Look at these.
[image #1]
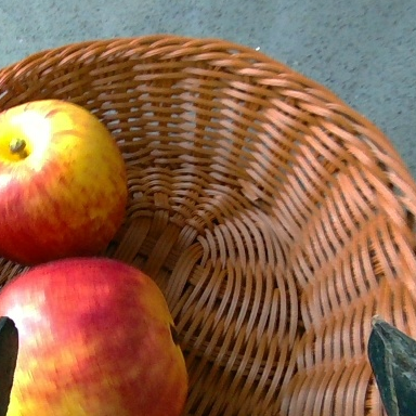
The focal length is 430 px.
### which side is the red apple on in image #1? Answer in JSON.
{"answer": "left"}

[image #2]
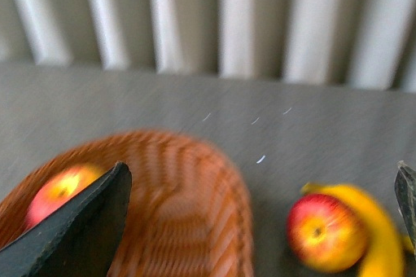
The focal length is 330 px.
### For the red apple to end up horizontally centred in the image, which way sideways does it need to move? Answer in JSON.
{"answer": "left"}

